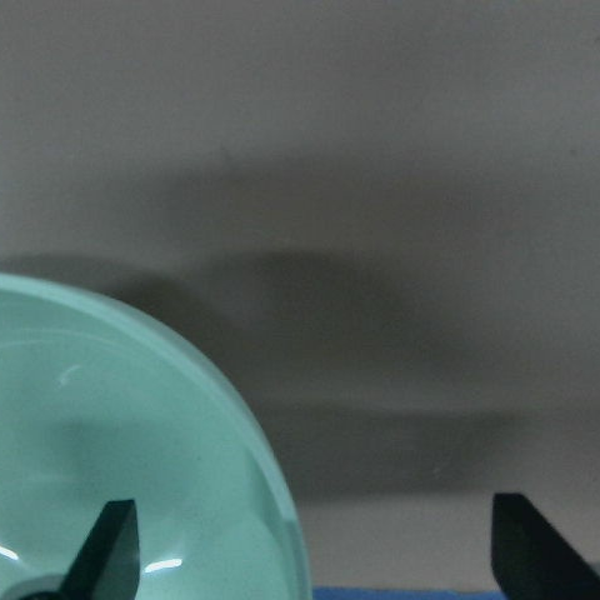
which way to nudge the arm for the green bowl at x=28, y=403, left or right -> left
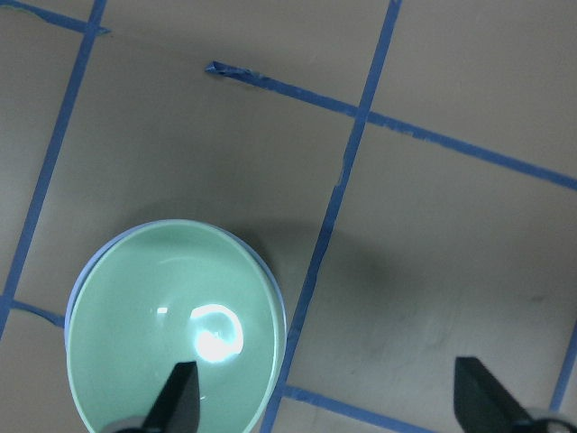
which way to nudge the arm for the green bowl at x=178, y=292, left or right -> left
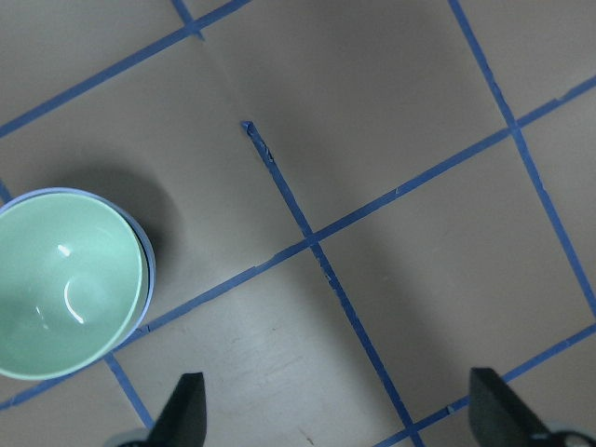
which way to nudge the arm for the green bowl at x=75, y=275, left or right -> left
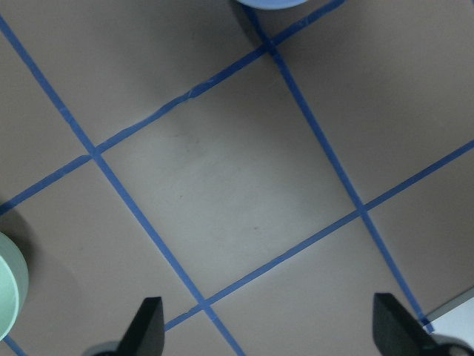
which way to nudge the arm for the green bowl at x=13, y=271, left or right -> left
